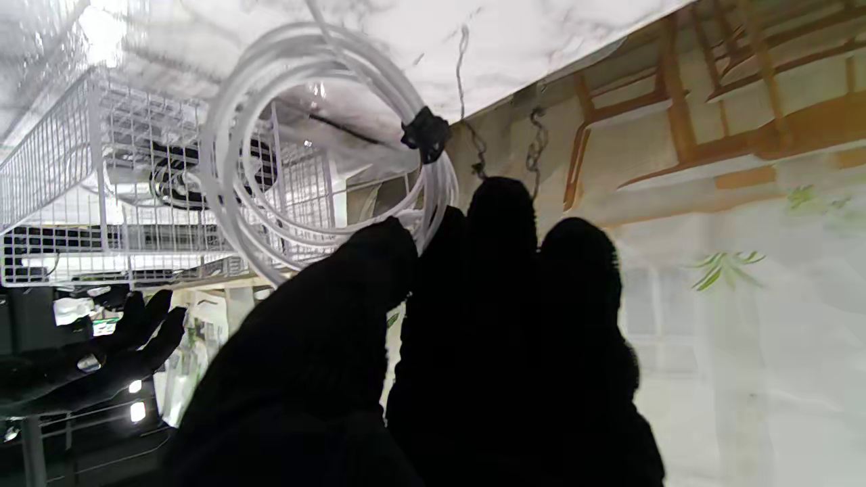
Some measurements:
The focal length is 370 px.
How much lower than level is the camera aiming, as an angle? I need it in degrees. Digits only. 5
